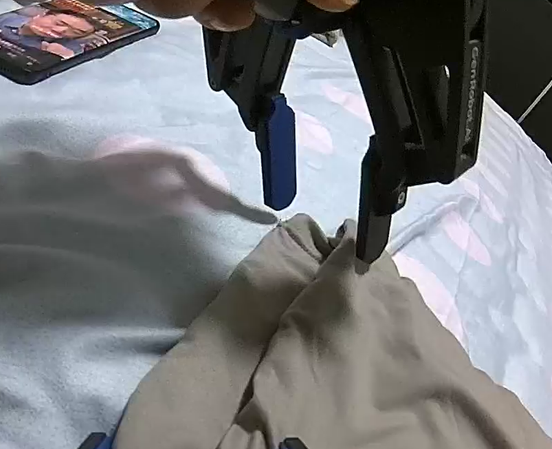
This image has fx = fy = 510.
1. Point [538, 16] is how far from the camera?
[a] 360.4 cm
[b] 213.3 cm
[b]
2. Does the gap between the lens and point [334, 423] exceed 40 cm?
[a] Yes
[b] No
[b]
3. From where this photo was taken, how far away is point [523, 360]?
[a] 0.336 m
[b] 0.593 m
[a]
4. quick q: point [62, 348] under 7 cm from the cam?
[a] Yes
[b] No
[b]
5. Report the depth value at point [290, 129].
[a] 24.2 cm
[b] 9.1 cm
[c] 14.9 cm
[a]
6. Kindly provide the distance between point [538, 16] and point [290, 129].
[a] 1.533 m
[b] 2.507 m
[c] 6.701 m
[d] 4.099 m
[b]
